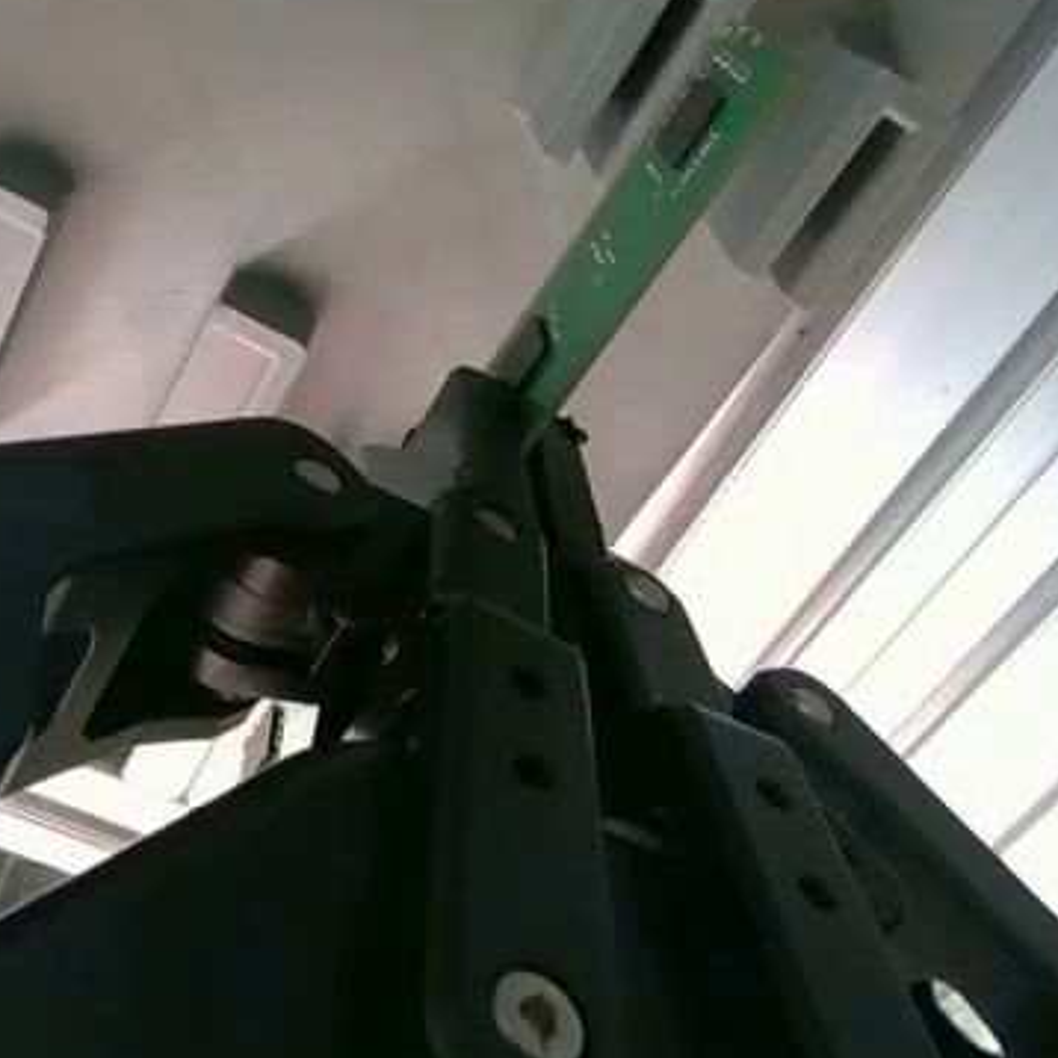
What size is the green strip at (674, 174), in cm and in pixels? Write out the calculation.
Actual span ≈ 5.4 cm
Endpoints: (521, 395), (765, 43)
Span in the image = sqrt((765 - 521)^2 + (395 - 43)^2) = 428 px
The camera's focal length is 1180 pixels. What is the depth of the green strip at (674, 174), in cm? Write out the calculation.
Depth = focal length * actual span / span in the image = 1180 * 5.4 / 428 = 14.9 cm
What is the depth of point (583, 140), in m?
0.18
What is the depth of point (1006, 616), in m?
0.25
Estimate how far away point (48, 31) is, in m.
0.19
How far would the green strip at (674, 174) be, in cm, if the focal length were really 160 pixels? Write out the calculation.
Depth = focal length * actual span / span in the image = 160 * 5.4 / 428 = 2.0 cm
